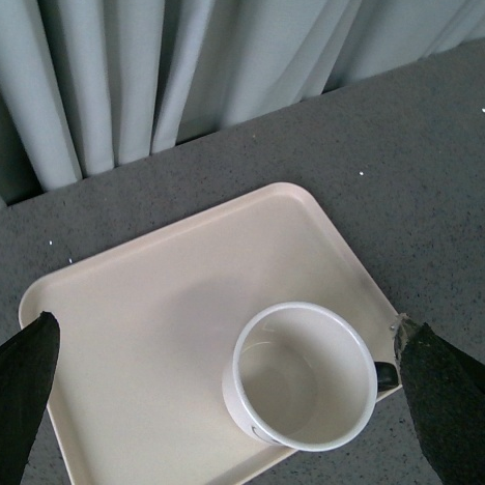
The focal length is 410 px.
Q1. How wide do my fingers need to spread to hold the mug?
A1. 9.4 cm

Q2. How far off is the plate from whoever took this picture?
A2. 37.6 cm

